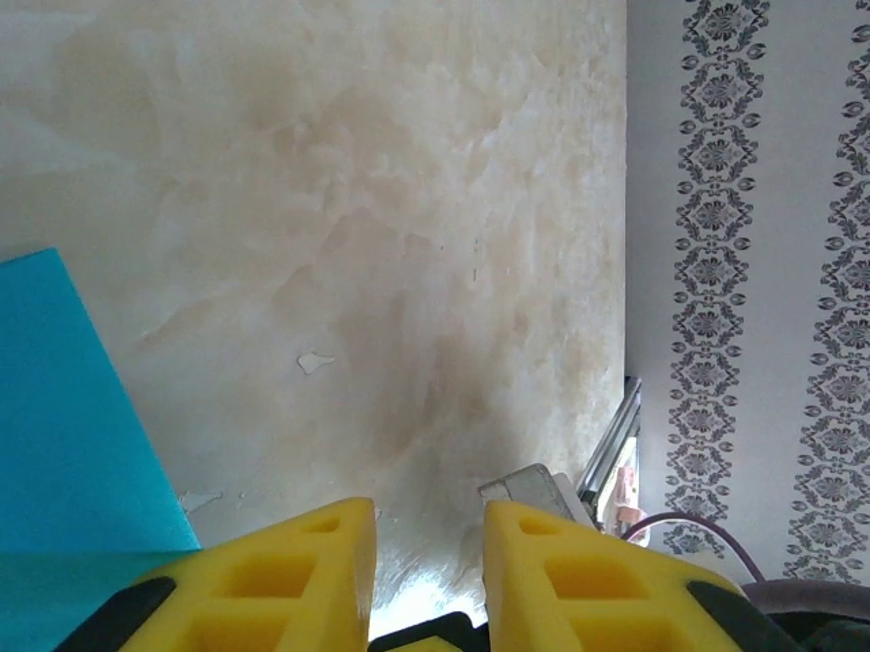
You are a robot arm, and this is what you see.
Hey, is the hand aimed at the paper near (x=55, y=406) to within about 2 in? No.
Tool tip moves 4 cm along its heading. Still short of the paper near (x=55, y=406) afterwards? No.
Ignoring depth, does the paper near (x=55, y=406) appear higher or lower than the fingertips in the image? Higher.
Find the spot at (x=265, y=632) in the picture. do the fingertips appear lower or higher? Higher.
